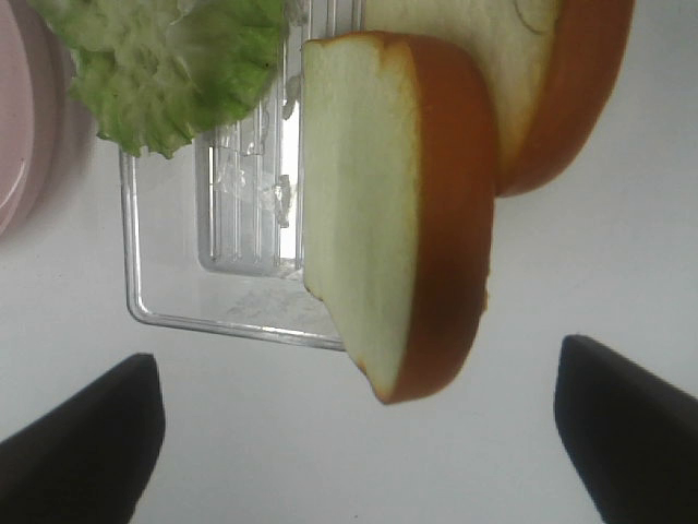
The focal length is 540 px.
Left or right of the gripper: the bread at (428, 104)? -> right
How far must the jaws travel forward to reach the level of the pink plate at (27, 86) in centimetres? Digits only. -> 15.3
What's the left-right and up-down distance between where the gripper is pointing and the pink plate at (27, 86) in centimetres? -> left 13.8 / up 5.0
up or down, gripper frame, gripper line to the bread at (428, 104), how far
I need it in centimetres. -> up 5.7
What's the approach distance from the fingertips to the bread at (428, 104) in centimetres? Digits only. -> 2.4
